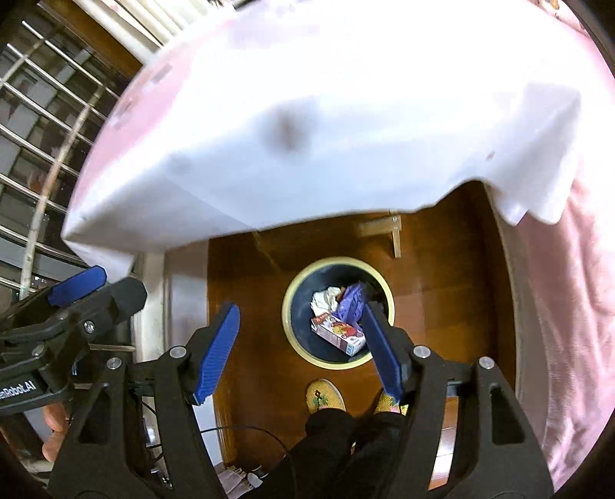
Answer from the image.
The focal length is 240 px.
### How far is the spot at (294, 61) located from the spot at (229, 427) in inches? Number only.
41.9

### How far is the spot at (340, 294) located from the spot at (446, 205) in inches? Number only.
18.1

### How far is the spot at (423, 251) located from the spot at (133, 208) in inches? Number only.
28.3

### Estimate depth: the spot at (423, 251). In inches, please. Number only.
26.0

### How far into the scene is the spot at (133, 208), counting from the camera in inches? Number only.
7.1

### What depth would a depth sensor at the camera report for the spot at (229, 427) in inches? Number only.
26.9

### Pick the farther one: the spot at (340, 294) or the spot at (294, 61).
spot at (340, 294)

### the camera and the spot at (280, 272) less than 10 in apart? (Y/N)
N

